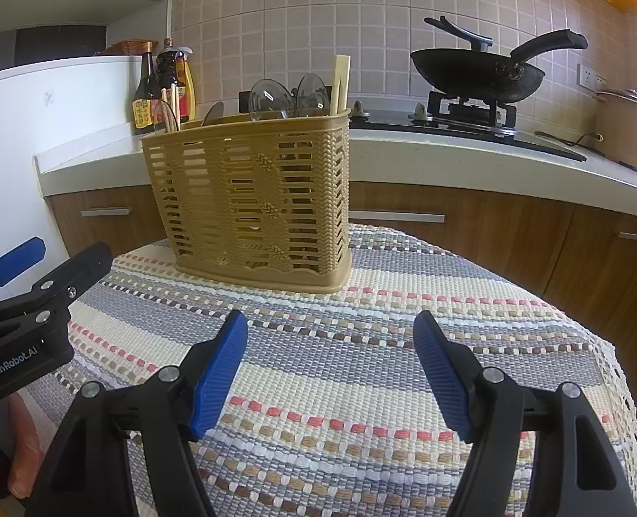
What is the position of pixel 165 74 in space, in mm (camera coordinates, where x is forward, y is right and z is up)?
(655, -466, 541)

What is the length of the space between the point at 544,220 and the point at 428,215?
0.626ft

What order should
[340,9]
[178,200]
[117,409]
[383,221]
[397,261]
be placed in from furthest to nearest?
[340,9] > [383,221] > [397,261] > [178,200] > [117,409]

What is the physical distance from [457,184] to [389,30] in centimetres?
68.8

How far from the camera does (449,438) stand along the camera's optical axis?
0.441 feet

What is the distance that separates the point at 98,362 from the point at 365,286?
251 mm

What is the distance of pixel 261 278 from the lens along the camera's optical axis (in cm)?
26.3

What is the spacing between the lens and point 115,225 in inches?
17.05

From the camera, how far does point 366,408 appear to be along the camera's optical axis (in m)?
0.161

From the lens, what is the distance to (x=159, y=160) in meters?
0.221

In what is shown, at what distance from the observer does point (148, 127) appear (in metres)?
0.656

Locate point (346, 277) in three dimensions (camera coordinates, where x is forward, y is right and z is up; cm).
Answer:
(26.6, 2.5, -1.7)

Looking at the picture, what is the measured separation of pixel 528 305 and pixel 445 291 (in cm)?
8.1

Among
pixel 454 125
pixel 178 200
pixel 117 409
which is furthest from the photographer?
pixel 454 125

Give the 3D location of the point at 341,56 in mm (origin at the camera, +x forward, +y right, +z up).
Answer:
(205, 18, 172)

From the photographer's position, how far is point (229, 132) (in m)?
0.189

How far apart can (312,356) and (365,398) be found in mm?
50

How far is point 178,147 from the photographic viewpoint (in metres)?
0.207

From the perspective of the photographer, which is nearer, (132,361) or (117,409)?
(117,409)

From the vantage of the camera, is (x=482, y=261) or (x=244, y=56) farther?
(x=244, y=56)

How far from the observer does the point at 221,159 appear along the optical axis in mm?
204

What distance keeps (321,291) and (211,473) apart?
171mm

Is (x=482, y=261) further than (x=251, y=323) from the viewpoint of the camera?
Yes
